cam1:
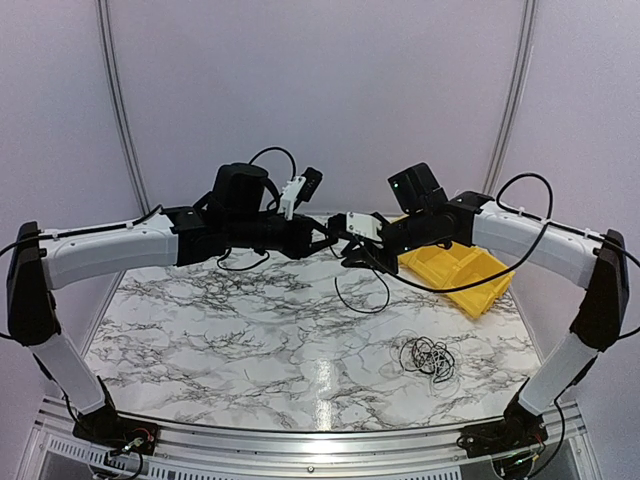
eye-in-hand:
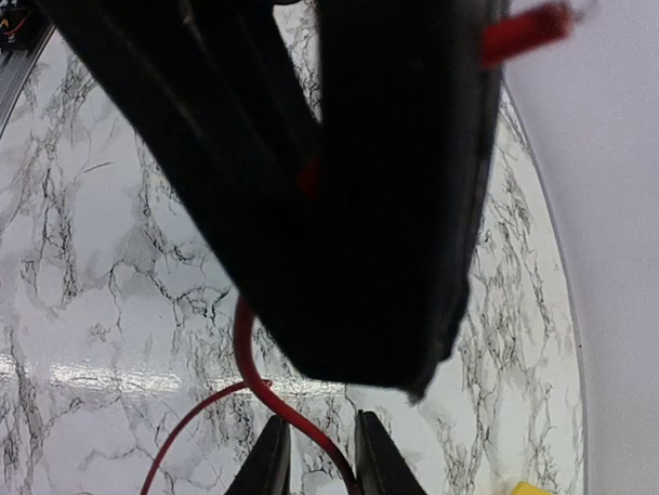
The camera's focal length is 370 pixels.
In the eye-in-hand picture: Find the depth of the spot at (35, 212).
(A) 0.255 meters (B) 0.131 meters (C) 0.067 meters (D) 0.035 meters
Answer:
A
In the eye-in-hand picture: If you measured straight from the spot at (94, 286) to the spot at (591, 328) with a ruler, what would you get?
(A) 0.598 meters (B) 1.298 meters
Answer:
A
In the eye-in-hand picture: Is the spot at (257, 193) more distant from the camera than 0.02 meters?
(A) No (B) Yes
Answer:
B
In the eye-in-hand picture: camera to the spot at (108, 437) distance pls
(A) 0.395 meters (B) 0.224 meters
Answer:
B
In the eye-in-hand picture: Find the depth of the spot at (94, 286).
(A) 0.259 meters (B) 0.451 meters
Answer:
A
